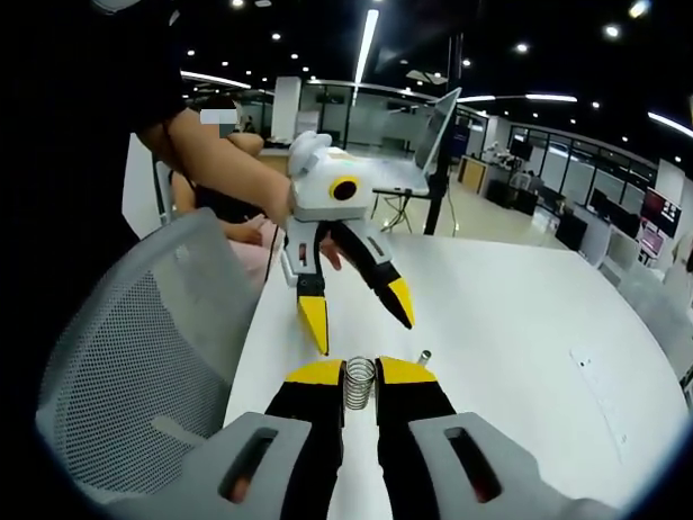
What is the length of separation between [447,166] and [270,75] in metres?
5.96

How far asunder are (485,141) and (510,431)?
22.323 ft

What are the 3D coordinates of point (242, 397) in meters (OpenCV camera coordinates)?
(-0.122, 0.160, 0.224)

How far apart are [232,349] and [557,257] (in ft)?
3.39

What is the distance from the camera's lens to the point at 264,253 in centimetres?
84.5

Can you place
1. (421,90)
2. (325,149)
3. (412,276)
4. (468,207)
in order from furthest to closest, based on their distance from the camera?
1. (421,90)
2. (468,207)
3. (412,276)
4. (325,149)

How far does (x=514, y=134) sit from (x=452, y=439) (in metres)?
7.22

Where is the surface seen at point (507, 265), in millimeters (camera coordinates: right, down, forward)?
(446, 16, 552)

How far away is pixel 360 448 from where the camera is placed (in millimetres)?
191

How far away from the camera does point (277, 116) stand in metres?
4.78

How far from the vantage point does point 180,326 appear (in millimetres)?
217

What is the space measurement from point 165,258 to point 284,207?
156 millimetres

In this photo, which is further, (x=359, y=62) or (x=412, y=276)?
(x=359, y=62)

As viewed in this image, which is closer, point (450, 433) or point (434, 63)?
point (450, 433)

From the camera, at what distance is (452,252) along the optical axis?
1.902ft

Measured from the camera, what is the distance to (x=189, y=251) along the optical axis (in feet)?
0.84

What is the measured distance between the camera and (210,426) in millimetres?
195

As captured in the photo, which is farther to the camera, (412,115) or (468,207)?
(412,115)

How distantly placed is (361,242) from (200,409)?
0.27 meters

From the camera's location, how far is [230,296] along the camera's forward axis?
0.32 meters

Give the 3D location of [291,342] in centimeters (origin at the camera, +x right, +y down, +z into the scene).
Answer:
(-7.5, 11.4, 30.9)

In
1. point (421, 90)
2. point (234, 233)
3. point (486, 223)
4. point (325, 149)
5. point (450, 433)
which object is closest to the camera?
point (450, 433)

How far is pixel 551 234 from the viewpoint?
133.48 inches
